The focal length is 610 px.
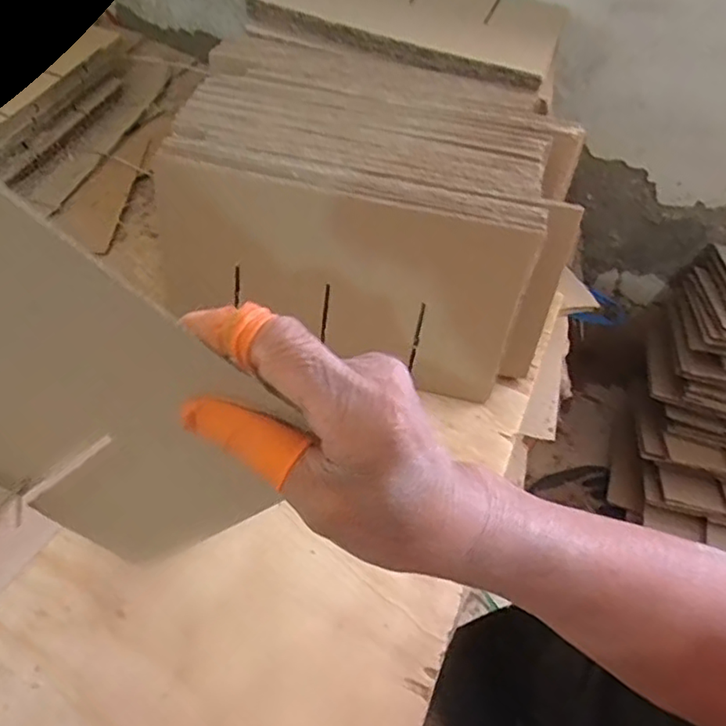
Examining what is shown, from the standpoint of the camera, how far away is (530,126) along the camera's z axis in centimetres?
54.0

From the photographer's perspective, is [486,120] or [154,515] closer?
[154,515]

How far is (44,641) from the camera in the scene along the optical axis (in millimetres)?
426

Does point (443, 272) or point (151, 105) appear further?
point (151, 105)

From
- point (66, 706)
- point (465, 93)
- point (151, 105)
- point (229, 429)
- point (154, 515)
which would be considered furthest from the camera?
point (151, 105)

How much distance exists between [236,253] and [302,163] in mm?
96

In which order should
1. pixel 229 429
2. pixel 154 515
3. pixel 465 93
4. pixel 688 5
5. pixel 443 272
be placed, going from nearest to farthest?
pixel 229 429
pixel 154 515
pixel 443 272
pixel 465 93
pixel 688 5

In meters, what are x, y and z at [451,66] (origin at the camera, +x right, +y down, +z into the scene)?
(0.084, -0.285, 0.589)

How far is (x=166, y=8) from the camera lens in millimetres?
831

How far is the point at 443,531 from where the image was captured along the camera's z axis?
0.231m

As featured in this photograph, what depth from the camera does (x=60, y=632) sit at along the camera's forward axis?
1.415 feet

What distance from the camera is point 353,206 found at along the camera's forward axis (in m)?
0.469

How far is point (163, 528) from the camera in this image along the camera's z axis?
33.0 centimetres

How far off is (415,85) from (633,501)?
2.131 feet

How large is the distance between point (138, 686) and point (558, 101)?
2.464 feet

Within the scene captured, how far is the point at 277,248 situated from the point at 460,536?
34.0 centimetres

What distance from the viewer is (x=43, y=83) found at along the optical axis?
27.34 inches

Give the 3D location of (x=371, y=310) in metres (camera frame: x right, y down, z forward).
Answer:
(0.008, -0.045, 0.530)

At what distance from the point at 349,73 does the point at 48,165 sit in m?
0.384

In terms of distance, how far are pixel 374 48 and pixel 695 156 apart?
1.422 feet

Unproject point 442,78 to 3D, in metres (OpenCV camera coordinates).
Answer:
(0.076, -0.272, 0.587)

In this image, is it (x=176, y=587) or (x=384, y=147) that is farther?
(x=384, y=147)

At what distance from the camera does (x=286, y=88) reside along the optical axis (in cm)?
55.6
